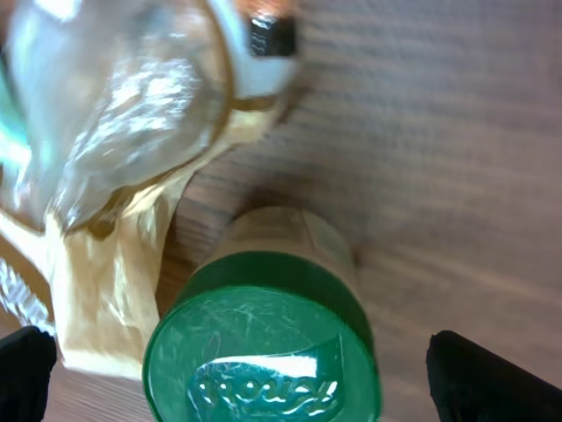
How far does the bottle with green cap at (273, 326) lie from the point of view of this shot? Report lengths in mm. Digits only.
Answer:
94
